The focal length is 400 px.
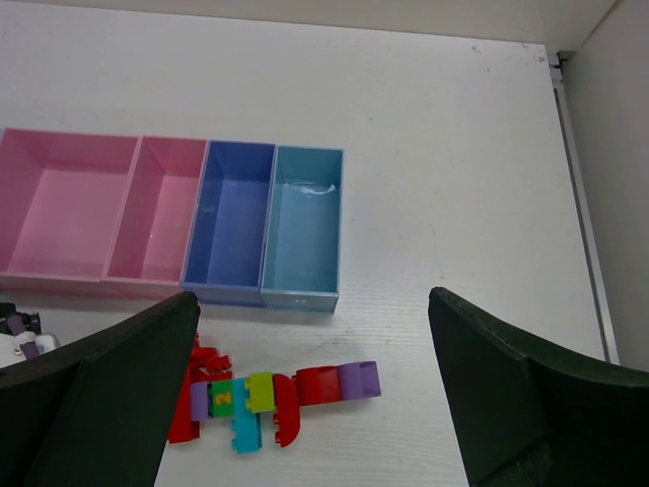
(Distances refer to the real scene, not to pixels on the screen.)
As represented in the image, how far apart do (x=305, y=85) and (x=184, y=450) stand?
47.0cm

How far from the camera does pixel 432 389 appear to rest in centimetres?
41.8

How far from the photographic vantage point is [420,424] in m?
0.405

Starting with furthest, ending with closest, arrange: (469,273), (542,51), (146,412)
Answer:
(542,51) → (469,273) → (146,412)

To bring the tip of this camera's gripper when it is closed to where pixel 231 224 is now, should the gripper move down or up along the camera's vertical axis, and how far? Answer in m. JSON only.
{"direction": "up", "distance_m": 0.045}

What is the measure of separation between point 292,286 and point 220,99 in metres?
0.283

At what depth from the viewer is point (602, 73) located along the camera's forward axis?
55.6cm

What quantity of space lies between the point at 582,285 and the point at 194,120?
1.730 feet

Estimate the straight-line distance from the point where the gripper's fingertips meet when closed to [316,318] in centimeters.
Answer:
29.7

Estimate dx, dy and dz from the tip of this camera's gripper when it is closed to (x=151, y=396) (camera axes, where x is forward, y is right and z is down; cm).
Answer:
(-4.0, -4.3, 2.2)

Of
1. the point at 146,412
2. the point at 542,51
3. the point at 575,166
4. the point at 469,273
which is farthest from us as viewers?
the point at 542,51

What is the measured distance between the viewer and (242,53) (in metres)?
0.575

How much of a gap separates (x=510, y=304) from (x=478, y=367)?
396mm

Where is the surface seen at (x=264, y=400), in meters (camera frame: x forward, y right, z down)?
(0.333, -0.052, 0.128)

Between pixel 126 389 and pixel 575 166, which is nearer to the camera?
pixel 126 389

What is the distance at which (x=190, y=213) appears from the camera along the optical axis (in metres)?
0.476

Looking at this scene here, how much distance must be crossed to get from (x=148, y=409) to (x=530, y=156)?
1.832ft

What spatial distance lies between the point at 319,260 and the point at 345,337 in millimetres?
91

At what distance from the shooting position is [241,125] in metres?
0.529

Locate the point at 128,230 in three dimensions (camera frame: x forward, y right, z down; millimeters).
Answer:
(412, -205, -16)

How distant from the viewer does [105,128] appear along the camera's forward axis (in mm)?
520

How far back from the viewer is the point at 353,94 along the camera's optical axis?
0.556 metres

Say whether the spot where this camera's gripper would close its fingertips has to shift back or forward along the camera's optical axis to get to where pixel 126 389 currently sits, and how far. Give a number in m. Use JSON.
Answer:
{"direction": "back", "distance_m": 0.053}

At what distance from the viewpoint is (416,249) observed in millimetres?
476

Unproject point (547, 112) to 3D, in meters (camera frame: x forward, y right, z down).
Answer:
(0.563, 0.313, -0.190)

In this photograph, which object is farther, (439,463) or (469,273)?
(469,273)

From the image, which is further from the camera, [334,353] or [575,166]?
[575,166]
